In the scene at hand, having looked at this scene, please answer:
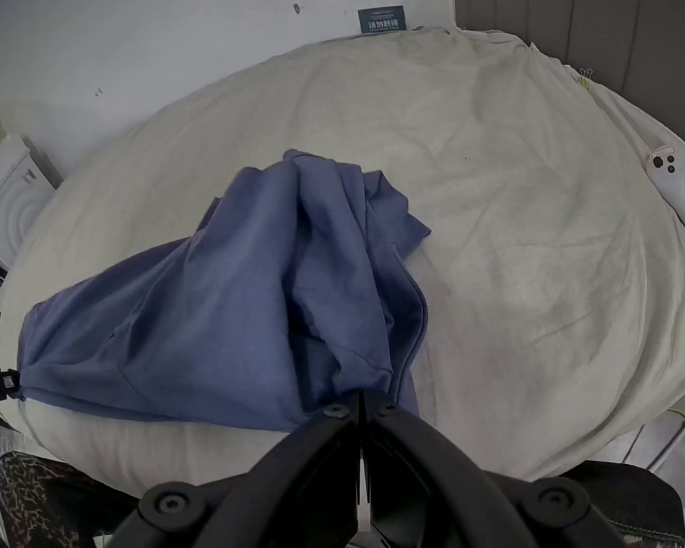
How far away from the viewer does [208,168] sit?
32.0 cm

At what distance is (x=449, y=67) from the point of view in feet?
1.11

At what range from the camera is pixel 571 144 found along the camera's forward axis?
0.669ft

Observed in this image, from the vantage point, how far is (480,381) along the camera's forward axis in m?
0.13

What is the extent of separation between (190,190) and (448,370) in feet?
1.13

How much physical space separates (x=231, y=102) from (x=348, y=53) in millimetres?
300

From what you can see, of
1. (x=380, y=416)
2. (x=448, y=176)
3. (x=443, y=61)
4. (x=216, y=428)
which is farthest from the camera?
(x=443, y=61)

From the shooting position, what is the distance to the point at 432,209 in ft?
0.66

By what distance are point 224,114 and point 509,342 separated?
0.56 m

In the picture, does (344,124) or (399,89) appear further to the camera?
(399,89)

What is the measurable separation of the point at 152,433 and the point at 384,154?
13.10 inches

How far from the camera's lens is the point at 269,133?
1.089ft

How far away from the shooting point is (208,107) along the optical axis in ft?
1.67

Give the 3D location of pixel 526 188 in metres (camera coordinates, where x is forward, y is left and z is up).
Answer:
(0.191, -0.159, 0.076)

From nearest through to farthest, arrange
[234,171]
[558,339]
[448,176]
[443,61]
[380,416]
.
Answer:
[380,416]
[558,339]
[448,176]
[234,171]
[443,61]

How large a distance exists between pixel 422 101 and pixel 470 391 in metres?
0.33

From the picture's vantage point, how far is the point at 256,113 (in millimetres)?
388

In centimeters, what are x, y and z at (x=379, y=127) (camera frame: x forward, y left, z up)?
(28.1, -4.0, 16.9)

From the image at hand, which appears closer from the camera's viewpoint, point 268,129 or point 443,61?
point 268,129

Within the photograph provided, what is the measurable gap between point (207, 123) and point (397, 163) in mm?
410

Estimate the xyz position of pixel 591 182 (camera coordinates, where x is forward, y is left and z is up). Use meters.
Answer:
(0.175, -0.238, 0.091)

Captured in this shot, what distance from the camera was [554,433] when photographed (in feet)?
0.34

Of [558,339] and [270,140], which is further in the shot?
[270,140]
